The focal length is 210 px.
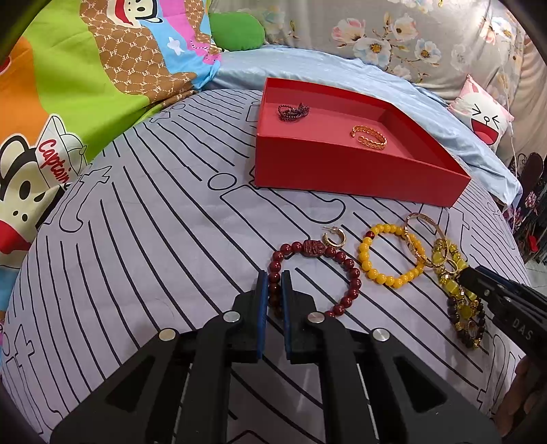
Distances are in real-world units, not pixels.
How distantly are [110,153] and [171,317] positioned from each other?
227mm

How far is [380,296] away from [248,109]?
12.33 inches

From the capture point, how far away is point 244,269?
0.430 feet

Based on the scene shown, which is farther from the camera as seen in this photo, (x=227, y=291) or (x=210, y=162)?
(x=210, y=162)

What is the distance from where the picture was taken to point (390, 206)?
182mm

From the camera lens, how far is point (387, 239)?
0.157 metres

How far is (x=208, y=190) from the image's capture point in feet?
0.567

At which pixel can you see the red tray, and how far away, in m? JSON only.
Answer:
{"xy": [342, 170], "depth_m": 0.161}

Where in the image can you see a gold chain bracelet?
[369, 136]

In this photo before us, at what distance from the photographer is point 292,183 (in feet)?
0.572

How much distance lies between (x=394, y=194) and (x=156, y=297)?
21.6 centimetres

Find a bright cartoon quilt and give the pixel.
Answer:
(85, 85)

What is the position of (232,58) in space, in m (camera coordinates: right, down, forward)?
(-0.129, -0.518, 0.509)

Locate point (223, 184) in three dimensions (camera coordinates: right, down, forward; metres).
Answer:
(-0.044, -0.032, 0.179)

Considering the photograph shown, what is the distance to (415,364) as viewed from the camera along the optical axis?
4.4cm

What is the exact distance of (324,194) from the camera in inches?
7.17

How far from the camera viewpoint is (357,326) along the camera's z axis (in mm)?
111

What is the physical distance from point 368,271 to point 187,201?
149mm

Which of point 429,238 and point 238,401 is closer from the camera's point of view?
point 238,401

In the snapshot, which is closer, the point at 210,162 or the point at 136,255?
the point at 136,255

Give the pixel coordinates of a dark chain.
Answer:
[293,111]

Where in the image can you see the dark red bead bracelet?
(354, 283)

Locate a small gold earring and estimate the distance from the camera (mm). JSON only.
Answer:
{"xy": [333, 237], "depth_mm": 154}
